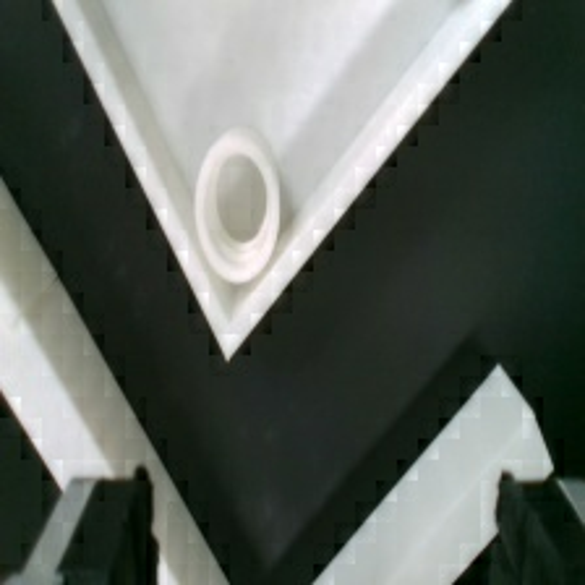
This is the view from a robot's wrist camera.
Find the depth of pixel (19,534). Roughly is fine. around 21 centimeters
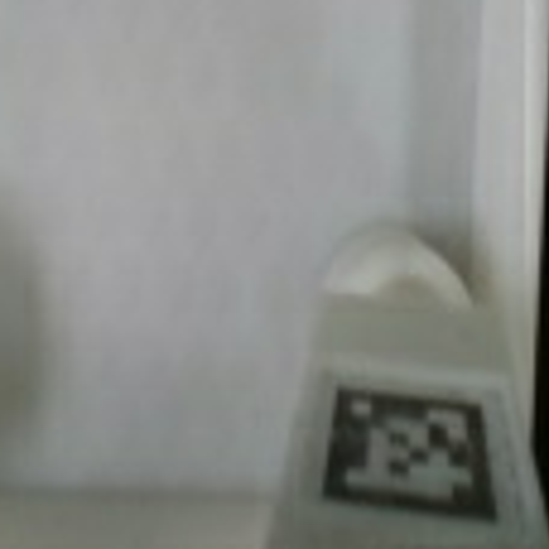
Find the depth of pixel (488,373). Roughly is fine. around 11 centimeters
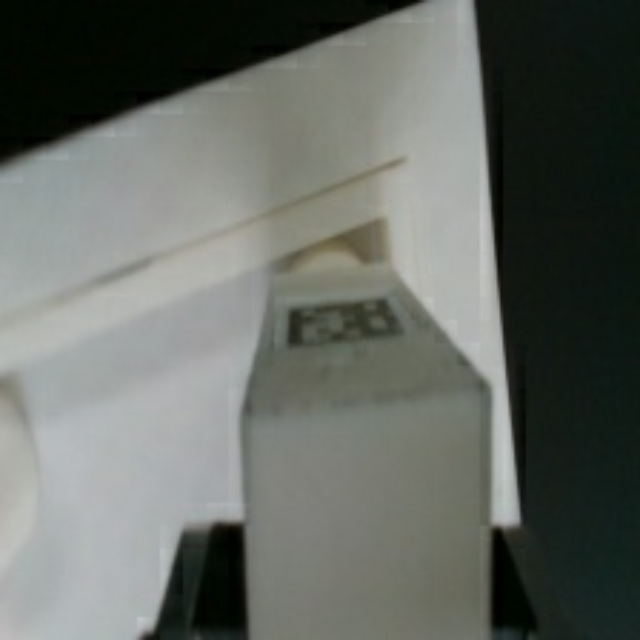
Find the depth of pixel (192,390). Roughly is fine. around 15 centimeters
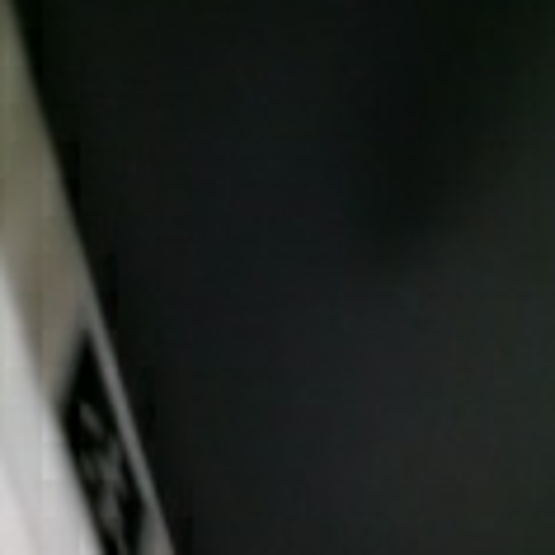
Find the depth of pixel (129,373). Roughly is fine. around 12 centimeters
